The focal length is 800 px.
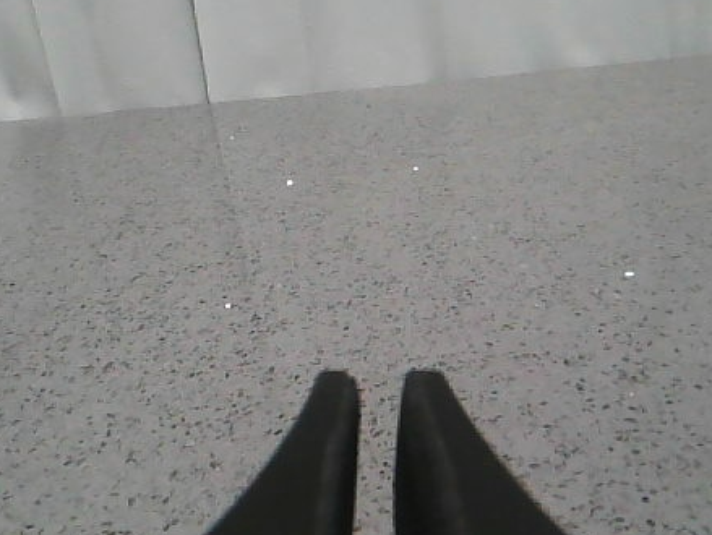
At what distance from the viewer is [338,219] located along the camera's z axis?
40.7cm

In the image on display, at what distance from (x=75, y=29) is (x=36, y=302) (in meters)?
0.321

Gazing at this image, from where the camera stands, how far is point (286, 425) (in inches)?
10.48

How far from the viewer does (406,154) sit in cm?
48.0

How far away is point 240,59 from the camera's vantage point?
2.025 feet

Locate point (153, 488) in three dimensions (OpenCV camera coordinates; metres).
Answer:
(-0.060, 0.065, 0.248)

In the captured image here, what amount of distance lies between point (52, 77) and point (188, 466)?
468 millimetres

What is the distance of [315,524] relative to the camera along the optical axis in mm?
76

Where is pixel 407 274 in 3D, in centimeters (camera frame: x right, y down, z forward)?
(2.2, 0.3, 34.5)

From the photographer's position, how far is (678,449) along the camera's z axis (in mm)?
233

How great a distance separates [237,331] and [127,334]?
0.046m

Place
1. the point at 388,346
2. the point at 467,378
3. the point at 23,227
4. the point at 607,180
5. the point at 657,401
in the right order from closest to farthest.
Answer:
the point at 657,401 < the point at 467,378 < the point at 388,346 < the point at 607,180 < the point at 23,227

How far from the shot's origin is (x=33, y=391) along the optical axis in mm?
302

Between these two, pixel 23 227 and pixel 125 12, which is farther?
pixel 125 12

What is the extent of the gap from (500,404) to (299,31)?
16.55 inches

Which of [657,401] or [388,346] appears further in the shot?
[388,346]

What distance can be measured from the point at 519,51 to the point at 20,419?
46.9 centimetres

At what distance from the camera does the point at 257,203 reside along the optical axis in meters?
0.438

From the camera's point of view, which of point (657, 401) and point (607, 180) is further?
point (607, 180)

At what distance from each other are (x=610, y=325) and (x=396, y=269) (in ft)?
0.318

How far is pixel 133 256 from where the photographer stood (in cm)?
39.5

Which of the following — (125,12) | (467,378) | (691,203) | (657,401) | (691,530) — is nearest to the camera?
(691,530)

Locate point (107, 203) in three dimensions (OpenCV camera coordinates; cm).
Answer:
(-14.2, -3.7, 46.3)
